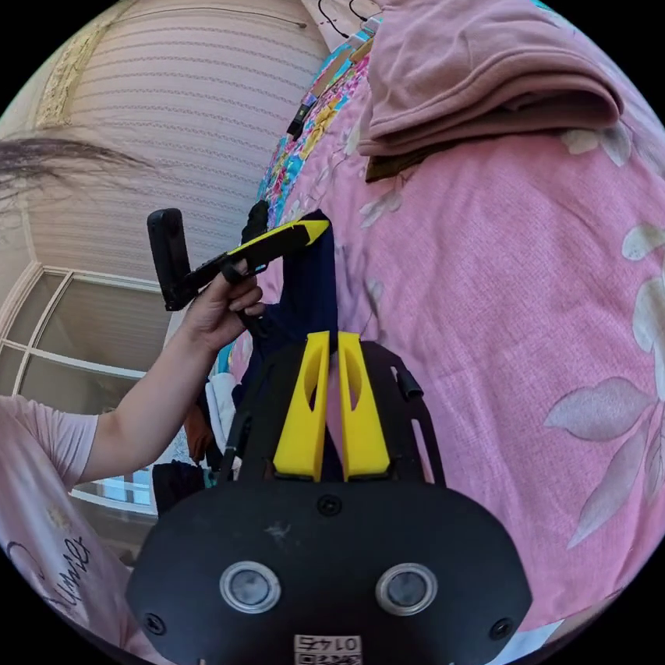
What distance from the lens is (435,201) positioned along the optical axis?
141mm

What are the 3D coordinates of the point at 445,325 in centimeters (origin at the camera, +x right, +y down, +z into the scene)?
(6.9, -0.4, 12.3)

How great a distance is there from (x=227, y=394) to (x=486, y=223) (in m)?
0.812

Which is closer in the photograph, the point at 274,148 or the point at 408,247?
the point at 408,247

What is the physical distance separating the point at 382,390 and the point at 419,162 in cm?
20.8

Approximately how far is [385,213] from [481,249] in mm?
116

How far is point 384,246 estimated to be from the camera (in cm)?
18.7

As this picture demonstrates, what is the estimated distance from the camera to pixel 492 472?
81 mm

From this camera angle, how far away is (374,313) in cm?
18.9

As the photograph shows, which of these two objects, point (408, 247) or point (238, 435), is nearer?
point (238, 435)

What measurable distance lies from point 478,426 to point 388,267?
0.452ft

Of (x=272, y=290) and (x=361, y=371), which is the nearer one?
(x=361, y=371)

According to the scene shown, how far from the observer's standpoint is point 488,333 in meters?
0.101

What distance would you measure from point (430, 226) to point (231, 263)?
0.181 m

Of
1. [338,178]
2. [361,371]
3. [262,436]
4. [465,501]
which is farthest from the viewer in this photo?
[338,178]

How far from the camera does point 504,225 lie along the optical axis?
0.307 ft

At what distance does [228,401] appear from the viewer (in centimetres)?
69.0

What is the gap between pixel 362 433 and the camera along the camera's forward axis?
6.8 centimetres

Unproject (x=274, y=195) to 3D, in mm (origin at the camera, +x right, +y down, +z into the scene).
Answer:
(-240, -564, 780)

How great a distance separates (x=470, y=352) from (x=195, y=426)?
0.778 m

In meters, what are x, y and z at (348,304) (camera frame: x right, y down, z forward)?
(0.016, -0.030, 0.230)

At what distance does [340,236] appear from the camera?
0.262 m

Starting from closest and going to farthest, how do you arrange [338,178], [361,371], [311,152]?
[361,371] → [338,178] → [311,152]
